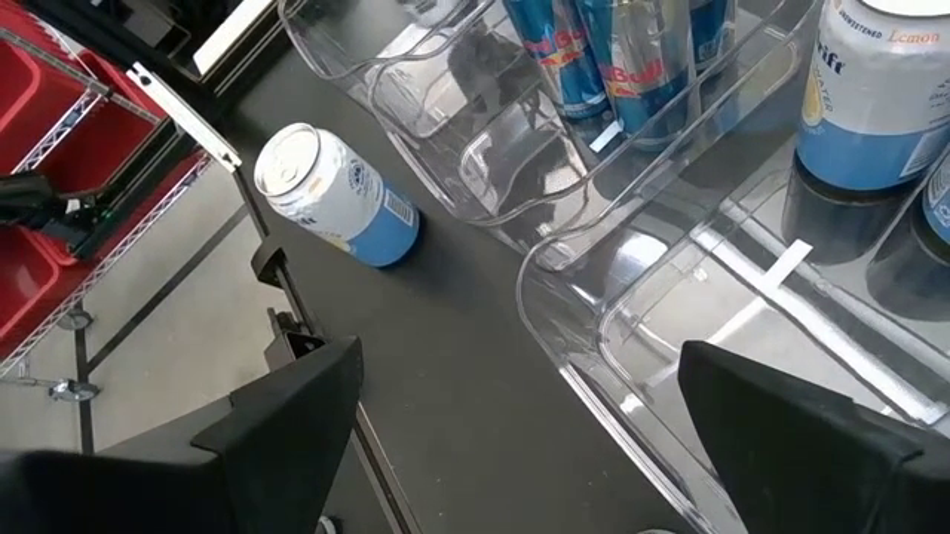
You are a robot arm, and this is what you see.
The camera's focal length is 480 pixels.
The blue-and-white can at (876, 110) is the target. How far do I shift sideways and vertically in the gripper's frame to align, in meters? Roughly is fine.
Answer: 0.16m to the right, then 0.05m up
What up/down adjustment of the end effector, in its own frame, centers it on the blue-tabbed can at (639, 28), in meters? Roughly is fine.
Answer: 0.08m up
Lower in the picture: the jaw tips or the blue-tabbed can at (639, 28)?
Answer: the jaw tips
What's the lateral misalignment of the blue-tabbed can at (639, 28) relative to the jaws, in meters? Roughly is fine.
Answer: 0.07m to the right
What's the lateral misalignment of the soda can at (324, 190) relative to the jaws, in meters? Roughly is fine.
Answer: 0.11m to the left
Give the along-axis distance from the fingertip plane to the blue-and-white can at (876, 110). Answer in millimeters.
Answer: approx. 122mm
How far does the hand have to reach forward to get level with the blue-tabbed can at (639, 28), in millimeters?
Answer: approx. 172mm
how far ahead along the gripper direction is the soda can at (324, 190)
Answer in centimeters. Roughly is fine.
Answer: approx. 21cm
